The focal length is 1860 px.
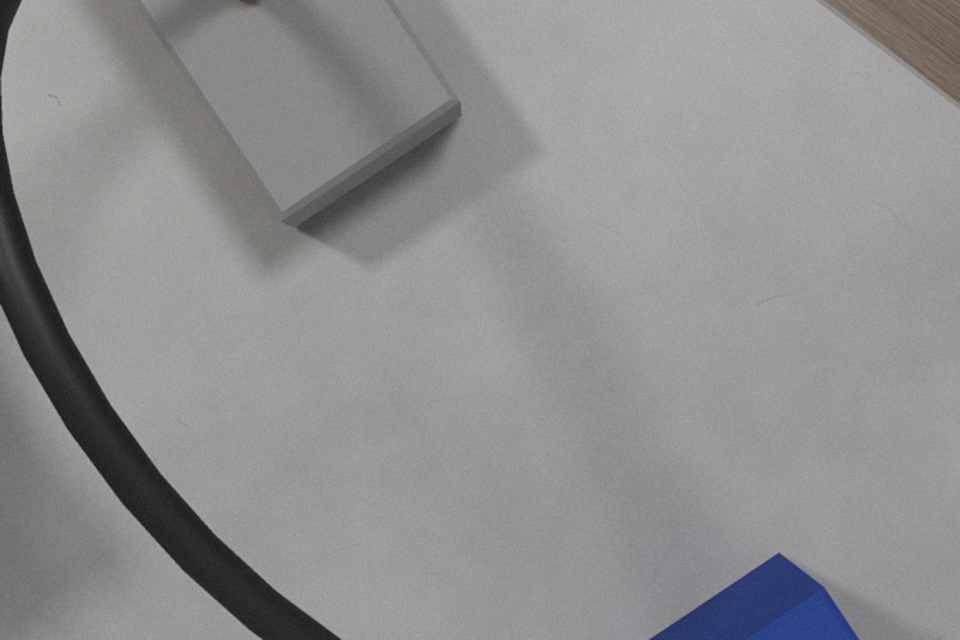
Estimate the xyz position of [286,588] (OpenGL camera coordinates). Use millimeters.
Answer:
(-60, -83, -573)

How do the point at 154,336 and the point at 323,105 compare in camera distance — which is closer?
the point at 323,105

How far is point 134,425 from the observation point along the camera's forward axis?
0.573m

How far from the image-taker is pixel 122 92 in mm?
573

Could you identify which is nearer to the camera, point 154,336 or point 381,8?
point 381,8

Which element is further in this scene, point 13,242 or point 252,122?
point 252,122

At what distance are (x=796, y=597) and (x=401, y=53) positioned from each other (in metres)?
0.189

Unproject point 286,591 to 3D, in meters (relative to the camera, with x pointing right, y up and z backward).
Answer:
(-0.060, -0.084, -0.573)

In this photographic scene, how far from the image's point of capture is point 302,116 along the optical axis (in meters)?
0.533

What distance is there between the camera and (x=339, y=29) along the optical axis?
1.749ft

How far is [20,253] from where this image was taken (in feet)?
1.177

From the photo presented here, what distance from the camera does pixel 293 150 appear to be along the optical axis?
1.749 feet

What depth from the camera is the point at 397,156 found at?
565mm

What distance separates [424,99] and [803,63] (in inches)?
4.86

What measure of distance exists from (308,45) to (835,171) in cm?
16.7

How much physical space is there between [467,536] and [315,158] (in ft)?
0.418

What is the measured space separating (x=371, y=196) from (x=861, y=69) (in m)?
0.156

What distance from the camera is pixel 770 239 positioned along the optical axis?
57.3 cm

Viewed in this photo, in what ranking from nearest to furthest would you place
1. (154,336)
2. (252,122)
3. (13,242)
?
(13,242), (252,122), (154,336)

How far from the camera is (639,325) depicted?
573 mm

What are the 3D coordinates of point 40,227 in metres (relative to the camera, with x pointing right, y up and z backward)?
(-0.136, 0.029, -0.573)

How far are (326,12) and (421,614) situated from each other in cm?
18.5

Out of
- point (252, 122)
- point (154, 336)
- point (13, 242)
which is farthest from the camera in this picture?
point (154, 336)
